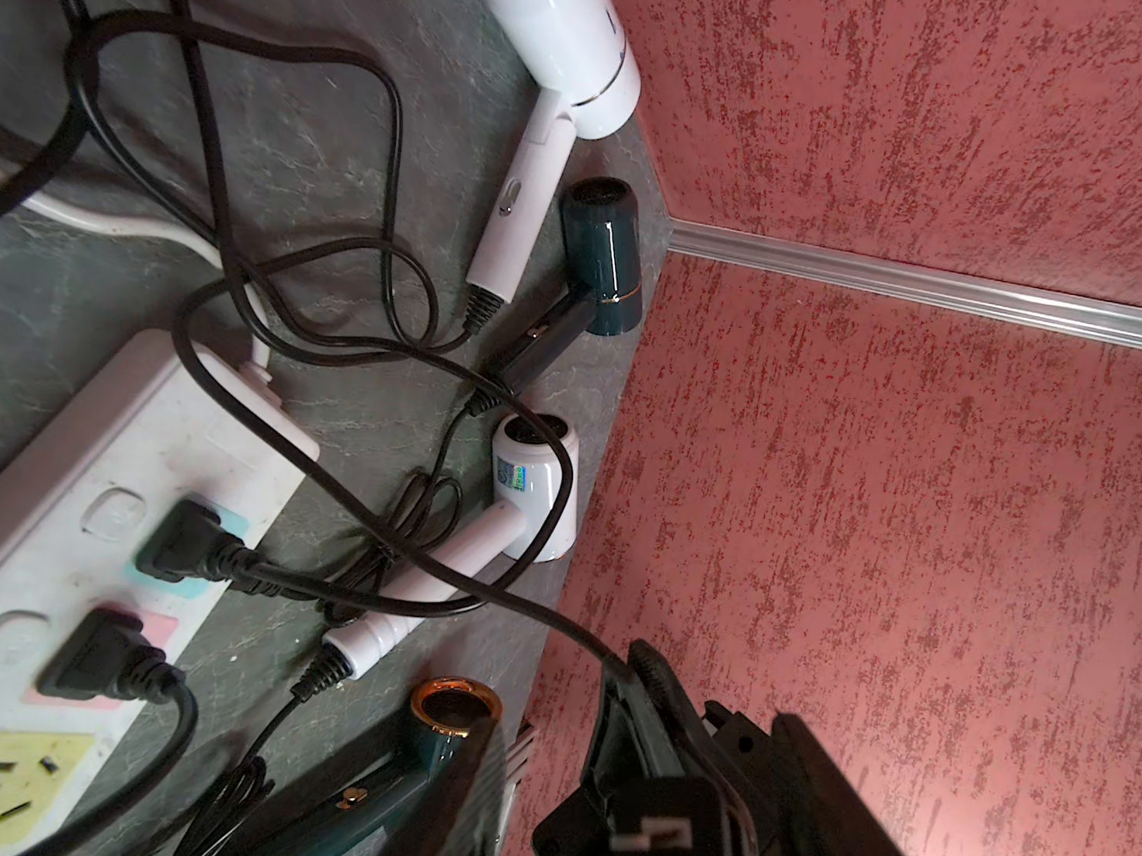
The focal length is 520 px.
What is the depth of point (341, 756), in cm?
37.9
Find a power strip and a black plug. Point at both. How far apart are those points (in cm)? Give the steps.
Power strip: pixel (159, 458), depth ≈ 18.9 cm
Black plug: pixel (108, 661), depth ≈ 17.8 cm
Difference in the image plane ≈ 6.5 cm
Depth difference = 18.9 - 17.8 = 1.1 cm
Distance = √(difference in the image plane² + depth difference²) = √(6.5² + 1.1²) = 6.6 cm
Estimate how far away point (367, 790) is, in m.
0.37
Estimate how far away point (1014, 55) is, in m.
0.38
